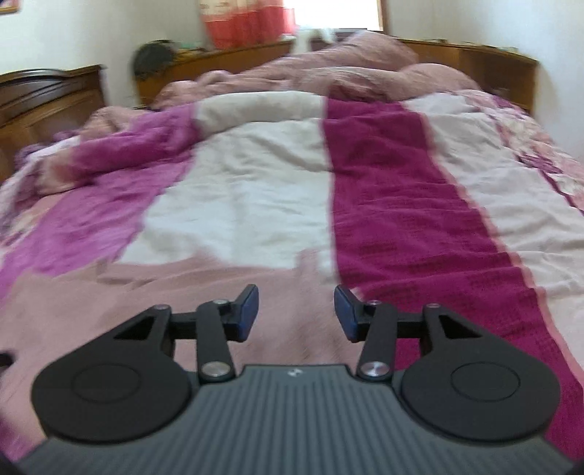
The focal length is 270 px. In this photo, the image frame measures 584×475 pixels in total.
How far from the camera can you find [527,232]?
9.17 inches

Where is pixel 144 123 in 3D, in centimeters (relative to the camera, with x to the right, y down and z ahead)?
(-39.8, -27.0, 59.5)

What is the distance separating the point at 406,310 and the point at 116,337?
0.664ft

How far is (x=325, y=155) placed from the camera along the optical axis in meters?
0.447

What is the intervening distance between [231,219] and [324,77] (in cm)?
44.8

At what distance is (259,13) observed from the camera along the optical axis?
5.721 feet

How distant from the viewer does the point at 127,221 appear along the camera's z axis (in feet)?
1.263

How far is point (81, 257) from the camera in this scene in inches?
12.59

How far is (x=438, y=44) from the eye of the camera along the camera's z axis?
153.1 centimetres

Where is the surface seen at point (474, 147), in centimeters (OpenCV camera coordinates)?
(31.8, -14.2, 39.4)

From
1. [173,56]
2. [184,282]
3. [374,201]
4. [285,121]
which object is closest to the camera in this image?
[184,282]

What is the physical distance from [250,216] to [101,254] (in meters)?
0.235

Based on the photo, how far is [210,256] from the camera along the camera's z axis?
0.875 feet

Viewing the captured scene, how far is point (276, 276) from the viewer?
9.61 inches

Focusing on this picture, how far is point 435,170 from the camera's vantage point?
0.369m

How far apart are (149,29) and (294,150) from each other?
277.3 centimetres

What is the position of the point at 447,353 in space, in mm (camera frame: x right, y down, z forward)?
(39, 33, 56)

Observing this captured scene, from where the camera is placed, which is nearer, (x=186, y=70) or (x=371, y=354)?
(x=371, y=354)

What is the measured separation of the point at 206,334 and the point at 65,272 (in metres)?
0.388

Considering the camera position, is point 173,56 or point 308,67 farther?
point 173,56

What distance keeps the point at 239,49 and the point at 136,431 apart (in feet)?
7.746

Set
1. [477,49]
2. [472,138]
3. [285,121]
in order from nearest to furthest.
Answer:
[472,138] < [285,121] < [477,49]
